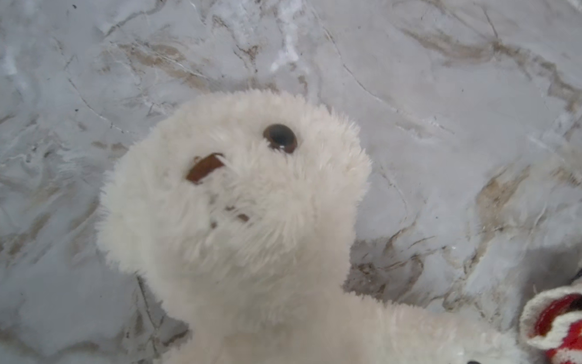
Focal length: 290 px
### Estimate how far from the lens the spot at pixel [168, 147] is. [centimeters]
13.5 centimeters

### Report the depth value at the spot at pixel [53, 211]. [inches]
8.1 inches

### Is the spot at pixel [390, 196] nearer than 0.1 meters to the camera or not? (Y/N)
N

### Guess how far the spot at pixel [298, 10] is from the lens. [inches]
10.2 inches

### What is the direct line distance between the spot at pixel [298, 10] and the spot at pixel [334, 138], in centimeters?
15.4 centimeters

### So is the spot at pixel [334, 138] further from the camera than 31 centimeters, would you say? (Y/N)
N

